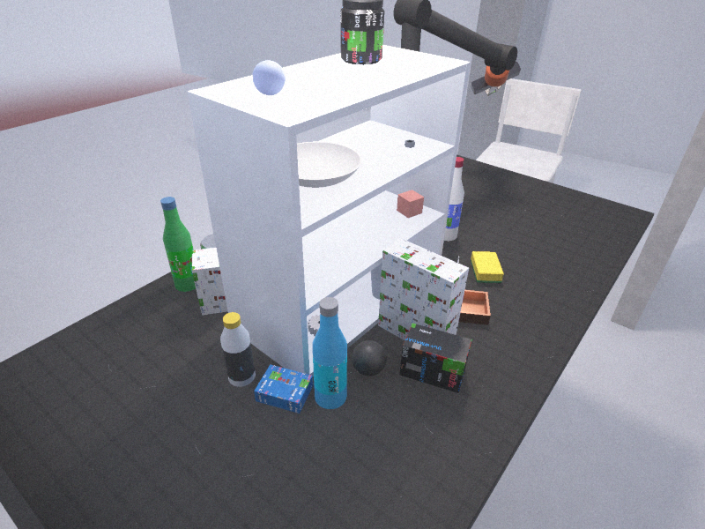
[request] How far is the box at 208,281 away from the jar at 361,31?
[reply] Approximately 58.6 centimetres.
[request] Give the depth of the box at 208,281 relative to the camera.
[reply] Approximately 103.4 centimetres.
[request] What distance is there between the ball at 269,78 and point 183,425?
[reply] Approximately 60.4 centimetres.
[request] Looking at this photo, is the jar at 361,31 farther from the camera than the ball at 269,78?
[reply] Yep.
